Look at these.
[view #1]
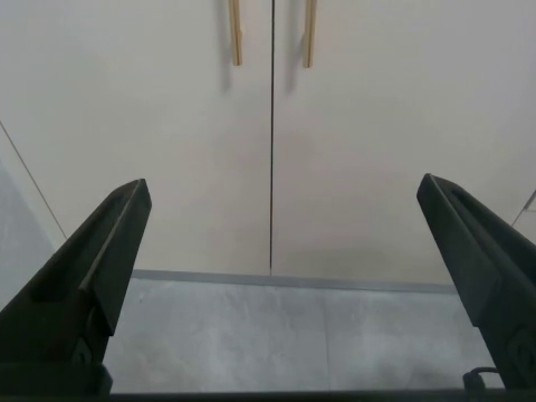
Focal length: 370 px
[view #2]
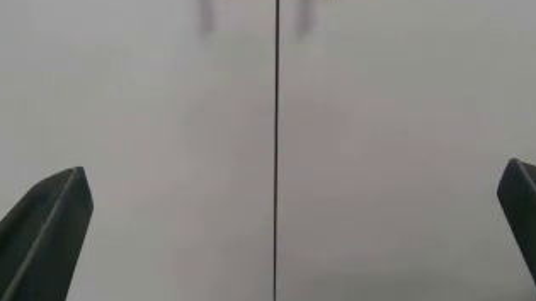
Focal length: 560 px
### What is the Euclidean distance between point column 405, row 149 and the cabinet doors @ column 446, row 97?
Approx. 6.0 centimeters.

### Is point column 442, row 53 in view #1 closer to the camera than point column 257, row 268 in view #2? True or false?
True.

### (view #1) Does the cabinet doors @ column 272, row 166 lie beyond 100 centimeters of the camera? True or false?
False.

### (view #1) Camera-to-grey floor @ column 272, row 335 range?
Approx. 71.0 centimeters.

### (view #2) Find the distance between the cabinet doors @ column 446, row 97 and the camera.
Approx. 47.4 centimeters.

